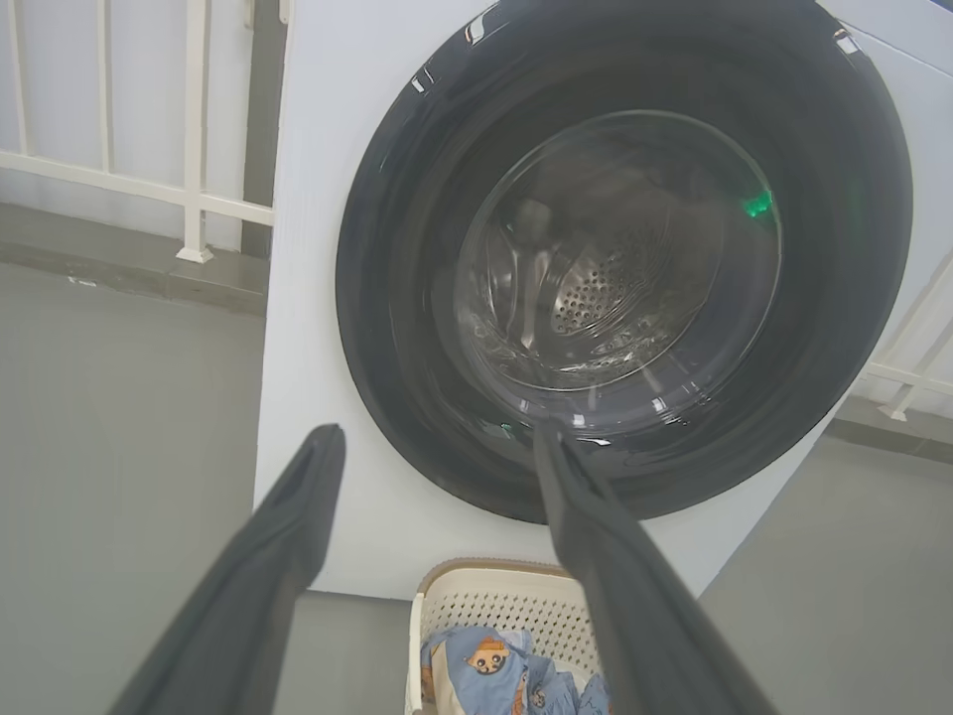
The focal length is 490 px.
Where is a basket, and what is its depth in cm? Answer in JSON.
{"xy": [474, 611], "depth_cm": 58.5}
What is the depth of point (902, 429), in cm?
147.3
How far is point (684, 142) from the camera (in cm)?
39.1
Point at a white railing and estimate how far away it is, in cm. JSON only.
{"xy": [112, 181], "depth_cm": 115.1}
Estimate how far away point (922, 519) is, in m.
1.187
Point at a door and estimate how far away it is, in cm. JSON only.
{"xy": [414, 328], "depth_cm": 42.2}
